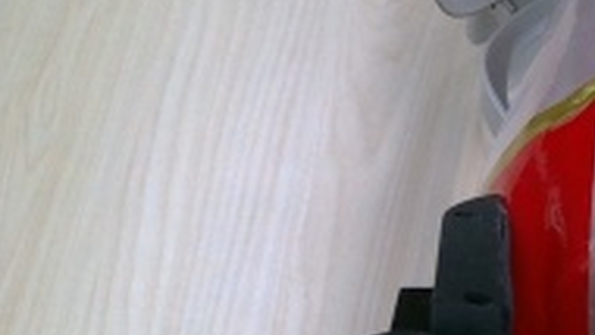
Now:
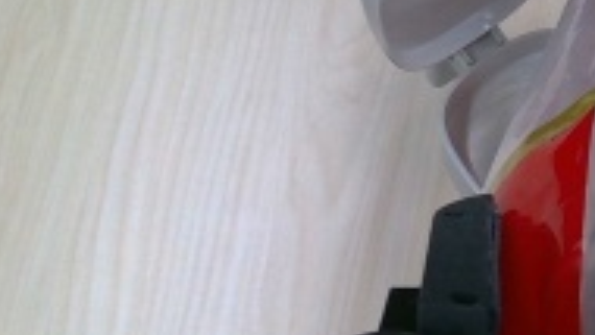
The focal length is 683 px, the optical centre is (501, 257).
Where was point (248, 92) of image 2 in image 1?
[293, 49]
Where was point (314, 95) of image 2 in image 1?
[356, 53]
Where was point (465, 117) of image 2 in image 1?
[505, 65]
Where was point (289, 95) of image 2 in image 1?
[332, 53]
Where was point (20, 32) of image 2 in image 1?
out of view
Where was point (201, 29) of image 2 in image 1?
out of view
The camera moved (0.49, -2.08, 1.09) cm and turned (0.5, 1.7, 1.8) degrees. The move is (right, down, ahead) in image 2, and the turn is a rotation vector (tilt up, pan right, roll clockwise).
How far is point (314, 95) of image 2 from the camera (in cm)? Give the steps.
In image 1: (356, 53)
Lens distortion: small
Corrected for the turn = (356, 53) rotated by (-0.5, -1.7, -1.8) degrees = (329, 63)
Shift in y = 63 - 95 = -32 px
Pixels from centre = 63 - 257 = -194 px
Depth = (focal length · move down - pixels from centre · move ahead) / shift = (683 · (-2.08) - (-194) · 1.09) / (-32) = (-1420.64 - (-211.46)) / (-32) = -1209.18 / (-32) = 37.8 cm
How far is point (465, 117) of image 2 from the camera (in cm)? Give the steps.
In image 1: (505, 65)
Lens distortion: small
Corrected for the turn = (505, 65) rotated by (-0.5, -1.7, -1.8) degrees = (479, 72)
Shift in y = 72 - 117 = -45 px
Pixels from centre = 72 - 257 = -185 px
Depth = (focal length · move down - pixels from centre · move ahead) / shift = (683 · (-2.08) - (-185) · 1.09) / (-45) = (-1420.64 - (-201.65)) / (-45) = -1218.99 / (-45) = 27.1 cm
